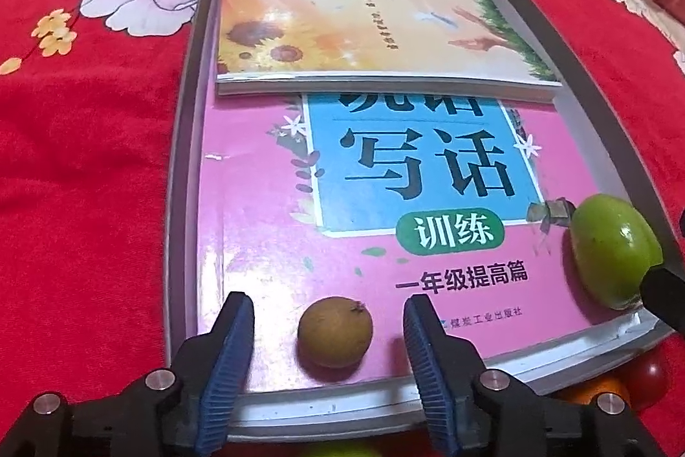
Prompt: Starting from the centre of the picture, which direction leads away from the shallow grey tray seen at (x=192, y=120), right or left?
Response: Right

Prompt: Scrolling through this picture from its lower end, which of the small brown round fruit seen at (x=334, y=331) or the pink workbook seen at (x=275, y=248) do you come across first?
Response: The small brown round fruit

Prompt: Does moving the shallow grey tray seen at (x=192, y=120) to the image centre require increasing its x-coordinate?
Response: Yes

